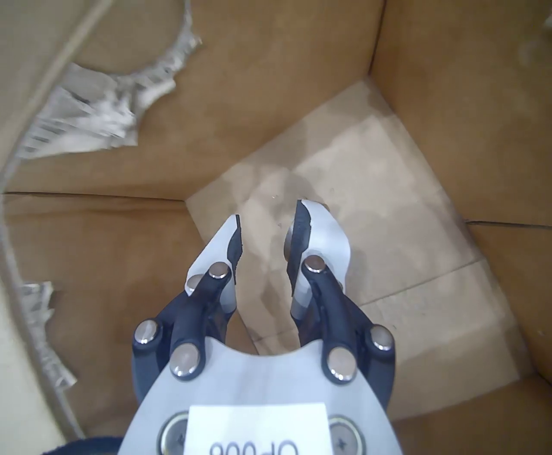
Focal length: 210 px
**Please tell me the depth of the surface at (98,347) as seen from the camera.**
The camera is 4 inches from the surface at (98,347).

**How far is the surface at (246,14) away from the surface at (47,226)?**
About 6 inches.

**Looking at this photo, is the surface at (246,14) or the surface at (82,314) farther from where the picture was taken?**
The surface at (82,314) is deeper.

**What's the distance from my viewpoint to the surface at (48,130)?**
Around 3 inches.

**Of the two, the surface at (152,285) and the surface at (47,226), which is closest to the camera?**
Pretty sure it's the surface at (47,226).

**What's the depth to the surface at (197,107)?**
5 inches from the camera.

